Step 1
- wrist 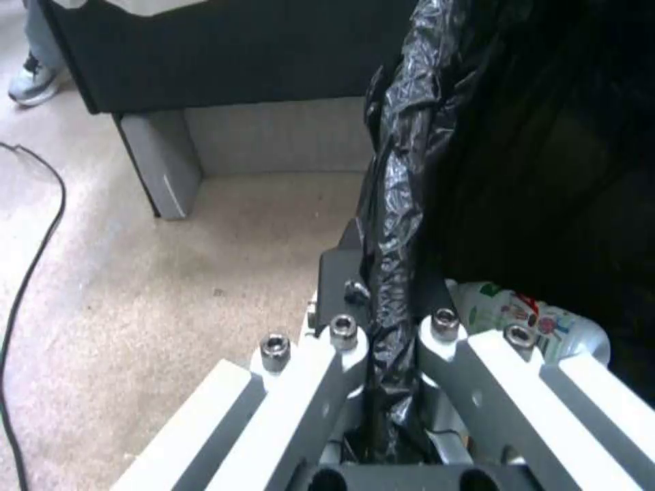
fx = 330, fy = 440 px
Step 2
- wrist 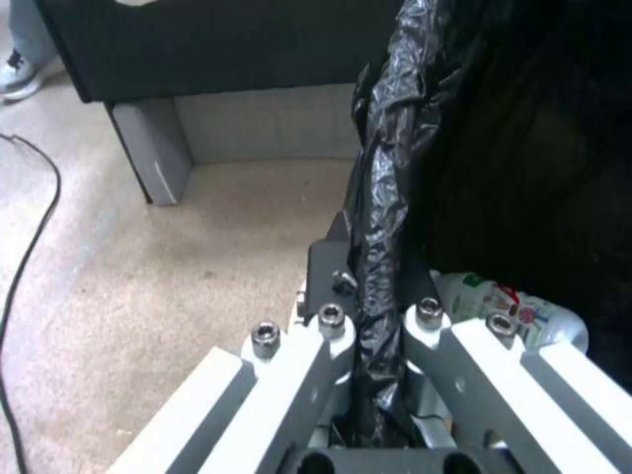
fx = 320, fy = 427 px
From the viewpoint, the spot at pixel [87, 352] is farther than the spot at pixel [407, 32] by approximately 378 mm.
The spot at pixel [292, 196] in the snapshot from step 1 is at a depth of 678 mm.
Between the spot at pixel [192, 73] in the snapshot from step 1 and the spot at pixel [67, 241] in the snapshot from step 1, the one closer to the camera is the spot at pixel [192, 73] in the snapshot from step 1.
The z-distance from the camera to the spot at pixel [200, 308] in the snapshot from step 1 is 539 mm.
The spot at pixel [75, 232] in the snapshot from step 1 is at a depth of 683 mm.
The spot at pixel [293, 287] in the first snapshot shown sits 545 mm from the camera.
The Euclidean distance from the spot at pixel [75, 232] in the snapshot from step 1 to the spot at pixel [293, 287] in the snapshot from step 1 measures 490 mm.
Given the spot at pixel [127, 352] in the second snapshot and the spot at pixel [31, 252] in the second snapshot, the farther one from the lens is the spot at pixel [31, 252] in the second snapshot.
